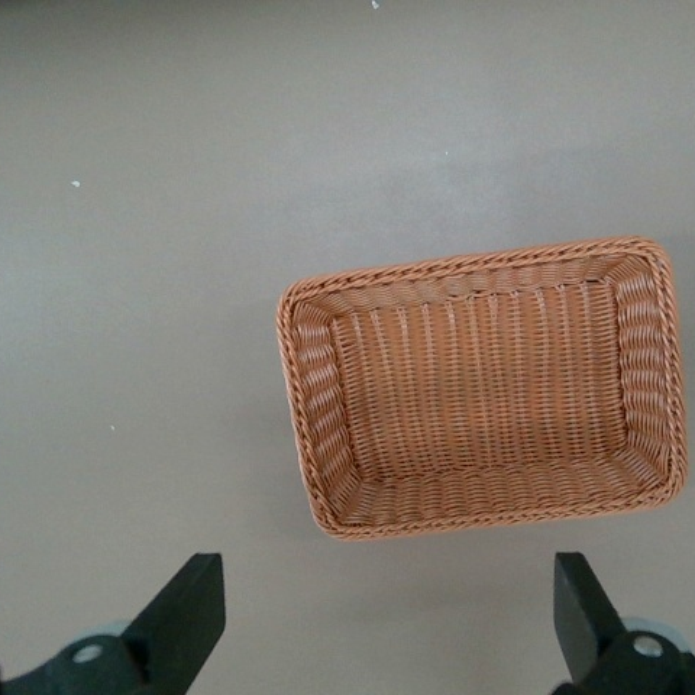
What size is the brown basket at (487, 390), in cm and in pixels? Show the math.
Physical size ≈ 34.0 cm
Edge pixels: (293, 413), (679, 368)
Size in pixels = √((679 − 293)² + (413 − 368)²) = 389 px
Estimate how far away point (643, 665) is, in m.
0.099
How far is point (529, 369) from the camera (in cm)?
55.4
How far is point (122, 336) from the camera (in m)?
0.568
